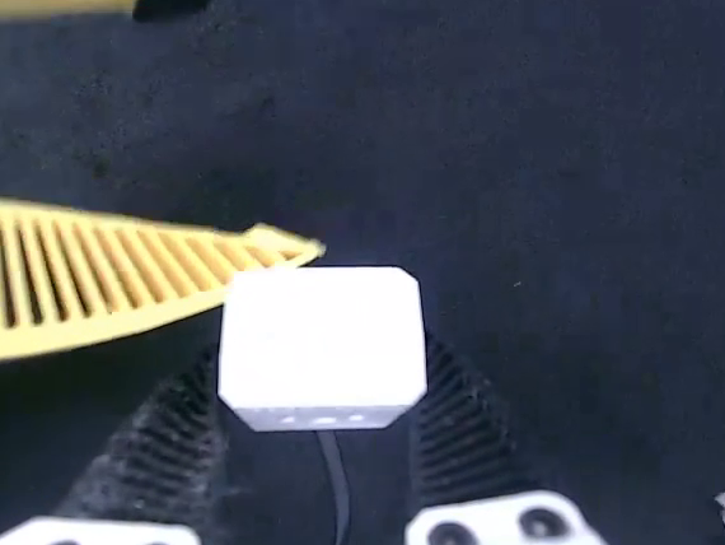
Guess how far pixel (634, 480) is from the lens. In millimetres, please.
Approx. 245 mm
Based on this photo, what's the distance between pixel (494, 54) and pixel (635, 502)? In millimetres, please.
Approx. 193 mm
I'd like the distance from the camera to pixel (659, 368). In millimetres, please.
Approx. 247 mm
Distance of pixel (324, 63) from the lens? In millimetres, please.
Approx. 218 mm
i need the depth for pixel (635, 502)
In millimetres, please.
Approx. 246 mm
Please verify whether the lens is less than 130 mm from pixel (68, 362). (yes/no)
No
